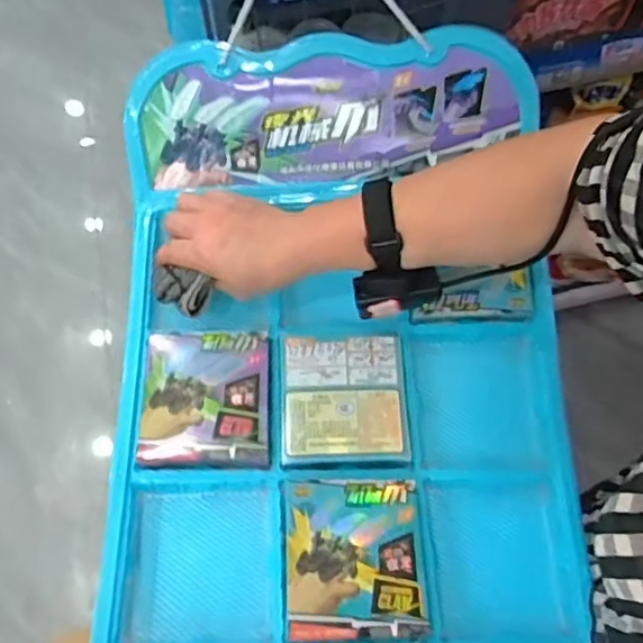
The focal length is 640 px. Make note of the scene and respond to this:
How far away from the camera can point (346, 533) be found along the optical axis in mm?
484

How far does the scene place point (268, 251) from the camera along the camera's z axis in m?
0.500

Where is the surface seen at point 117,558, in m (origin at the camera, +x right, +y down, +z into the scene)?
(-0.155, 0.180, 0.485)

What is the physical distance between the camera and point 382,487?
50.4cm

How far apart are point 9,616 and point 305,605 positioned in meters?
1.206

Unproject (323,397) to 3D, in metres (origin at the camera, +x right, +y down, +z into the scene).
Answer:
(0.001, 0.063, 0.533)

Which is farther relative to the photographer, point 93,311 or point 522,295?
point 93,311

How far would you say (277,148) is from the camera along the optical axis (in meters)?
0.608

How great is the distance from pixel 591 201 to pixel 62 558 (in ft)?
4.815

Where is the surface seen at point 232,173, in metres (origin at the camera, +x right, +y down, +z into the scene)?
(-0.087, -0.144, 0.620)

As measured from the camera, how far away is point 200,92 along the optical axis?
23.21 inches

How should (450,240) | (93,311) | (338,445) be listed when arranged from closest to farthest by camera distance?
(450,240) < (338,445) < (93,311)

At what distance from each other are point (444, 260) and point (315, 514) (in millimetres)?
217

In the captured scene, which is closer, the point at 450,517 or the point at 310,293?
the point at 450,517

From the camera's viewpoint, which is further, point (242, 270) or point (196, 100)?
point (196, 100)

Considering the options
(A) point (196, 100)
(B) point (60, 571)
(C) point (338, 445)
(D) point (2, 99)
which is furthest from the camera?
(D) point (2, 99)

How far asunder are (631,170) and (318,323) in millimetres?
303

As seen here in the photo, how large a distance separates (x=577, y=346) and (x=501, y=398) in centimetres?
104.9

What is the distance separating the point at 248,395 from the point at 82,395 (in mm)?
1313

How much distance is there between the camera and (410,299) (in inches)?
20.23

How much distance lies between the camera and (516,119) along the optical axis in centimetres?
58.7

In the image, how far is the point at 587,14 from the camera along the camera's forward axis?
0.822 metres

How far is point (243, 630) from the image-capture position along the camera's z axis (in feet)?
1.542
